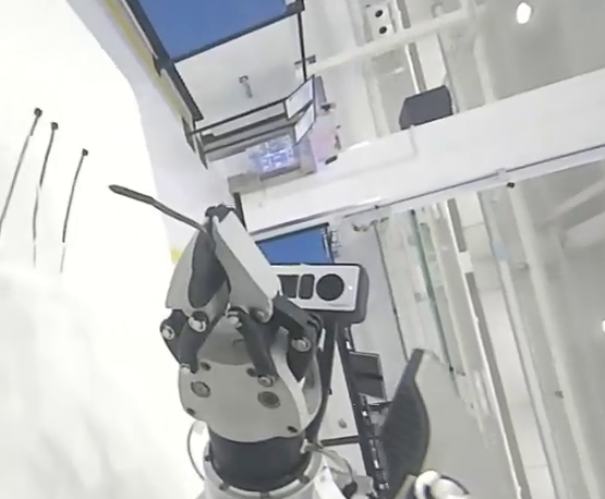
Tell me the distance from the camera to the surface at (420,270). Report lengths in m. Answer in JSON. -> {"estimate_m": 4.69}
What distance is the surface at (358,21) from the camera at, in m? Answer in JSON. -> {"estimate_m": 4.26}
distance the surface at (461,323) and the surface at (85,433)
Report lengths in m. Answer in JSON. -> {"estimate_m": 4.56}
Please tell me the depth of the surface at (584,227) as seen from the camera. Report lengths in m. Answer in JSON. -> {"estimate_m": 4.21}
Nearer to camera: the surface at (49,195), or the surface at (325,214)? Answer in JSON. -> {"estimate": "surface at (49,195)"}
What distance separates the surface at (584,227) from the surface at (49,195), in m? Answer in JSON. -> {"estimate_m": 4.33}
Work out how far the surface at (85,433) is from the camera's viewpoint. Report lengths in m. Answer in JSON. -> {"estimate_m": 0.35}
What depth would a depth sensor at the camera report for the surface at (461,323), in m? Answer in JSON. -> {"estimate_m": 4.67}
